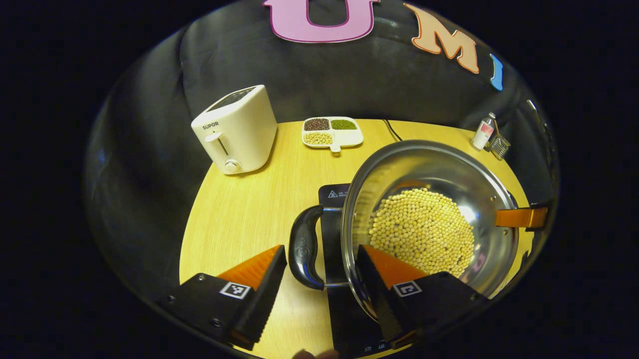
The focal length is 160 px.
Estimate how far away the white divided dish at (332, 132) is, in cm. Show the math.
Actual size: about 16.2 cm
Opposite edges: (301, 134), (363, 134)
Size in the image = 363 - 301 = 62 px
Depth = focal length * actual size / size in the image = 160 * 16.2 / 62 = 41.8 cm
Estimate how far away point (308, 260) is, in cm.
11.5
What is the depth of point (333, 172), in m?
0.321
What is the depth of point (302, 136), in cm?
38.7
